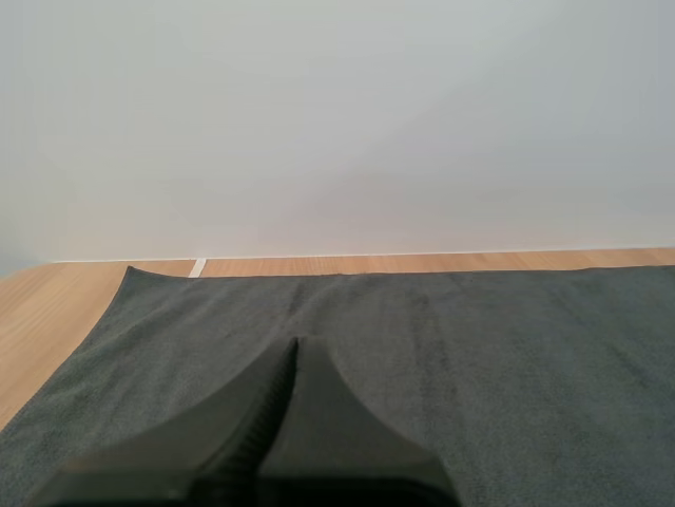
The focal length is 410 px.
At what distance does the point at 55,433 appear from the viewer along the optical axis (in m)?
0.273

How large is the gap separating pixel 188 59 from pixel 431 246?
1.086ft

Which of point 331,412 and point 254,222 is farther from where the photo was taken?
point 254,222

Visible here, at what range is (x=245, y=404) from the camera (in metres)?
0.079

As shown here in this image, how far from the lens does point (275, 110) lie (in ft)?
1.367

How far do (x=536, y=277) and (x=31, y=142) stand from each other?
21.84 inches

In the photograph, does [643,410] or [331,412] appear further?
[643,410]

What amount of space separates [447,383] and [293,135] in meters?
0.284

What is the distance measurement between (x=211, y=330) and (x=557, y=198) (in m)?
0.406

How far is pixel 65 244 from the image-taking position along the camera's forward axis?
478mm

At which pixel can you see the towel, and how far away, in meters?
[443, 359], 0.332 meters

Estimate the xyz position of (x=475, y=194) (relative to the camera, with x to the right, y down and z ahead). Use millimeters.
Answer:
(150, -64, 470)

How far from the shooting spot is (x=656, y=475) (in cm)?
24.4

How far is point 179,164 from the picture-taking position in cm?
43.9

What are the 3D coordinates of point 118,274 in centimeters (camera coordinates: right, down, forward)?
(-25.7, 2.6, 46.2)

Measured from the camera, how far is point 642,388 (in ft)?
1.001

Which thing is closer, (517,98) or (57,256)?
(517,98)

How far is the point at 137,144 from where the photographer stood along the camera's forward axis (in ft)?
1.401
